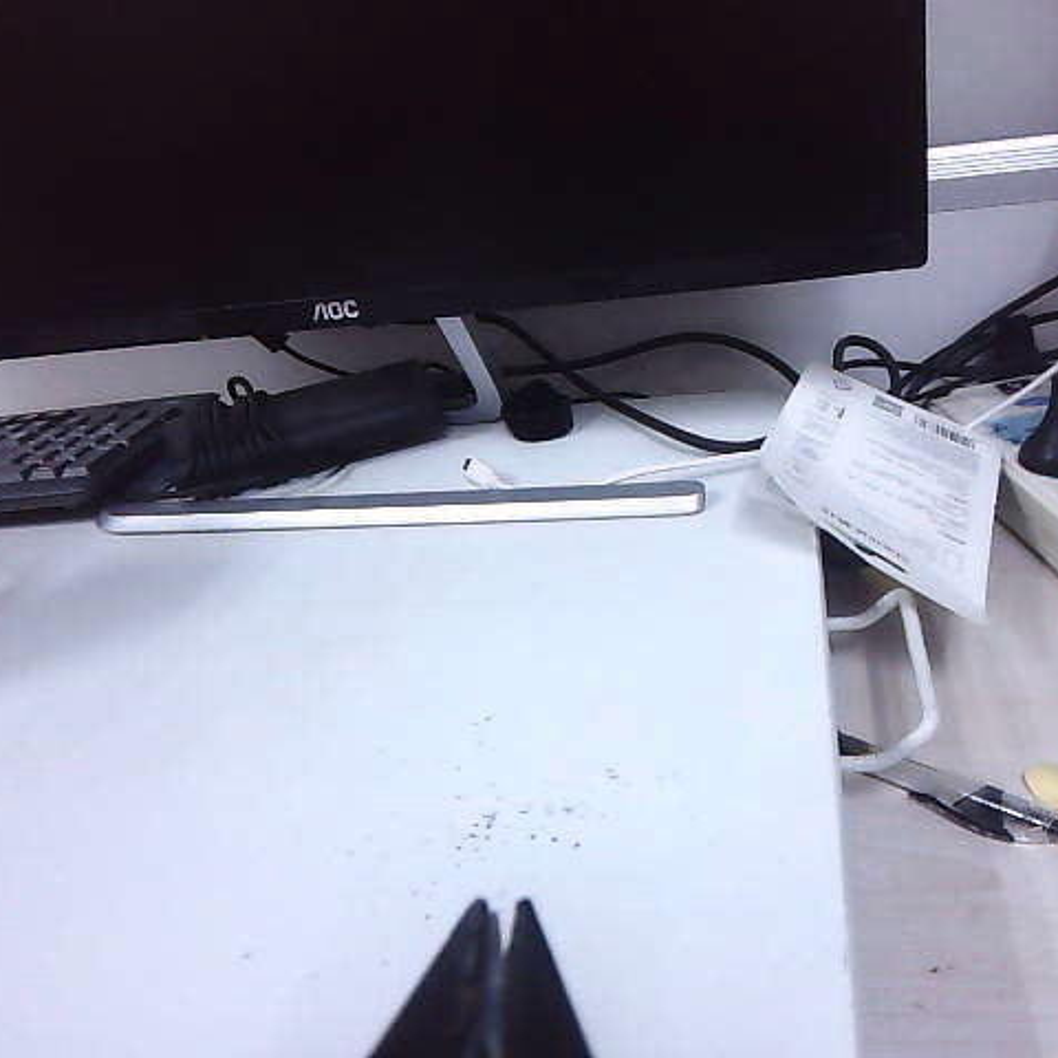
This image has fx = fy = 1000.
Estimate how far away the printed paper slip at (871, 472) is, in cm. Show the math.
Physical size ~ 10.3 cm
Edges: (777, 422), (991, 536)
Apparent size = sqrt((991 - 777)**2 + (536 - 422)**2) = 242 px
Depth = focal length * physical size / apparent size = 1000 * 10.3 / 242 = 42.6 cm
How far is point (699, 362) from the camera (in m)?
0.612
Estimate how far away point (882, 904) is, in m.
0.310
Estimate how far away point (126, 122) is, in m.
0.462
